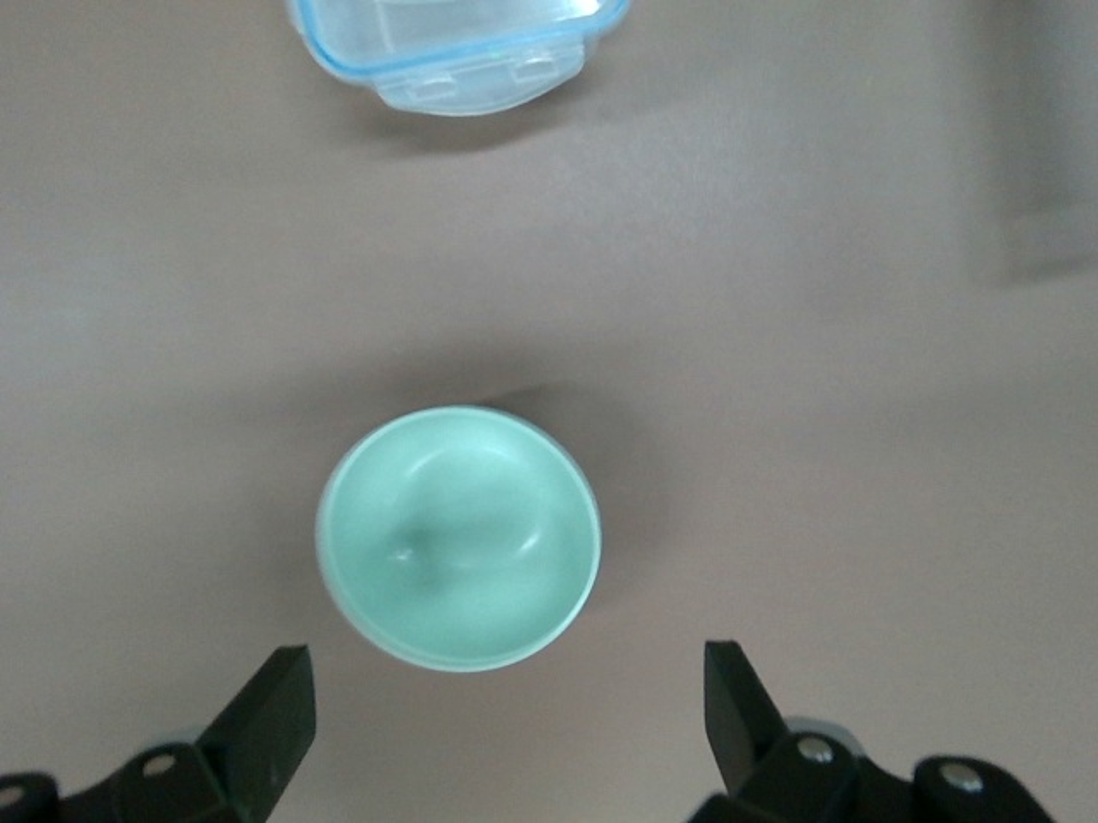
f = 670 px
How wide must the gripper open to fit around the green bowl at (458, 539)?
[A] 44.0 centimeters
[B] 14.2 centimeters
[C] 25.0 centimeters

[B] 14.2 centimeters

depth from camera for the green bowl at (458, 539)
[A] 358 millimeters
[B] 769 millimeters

[A] 358 millimeters

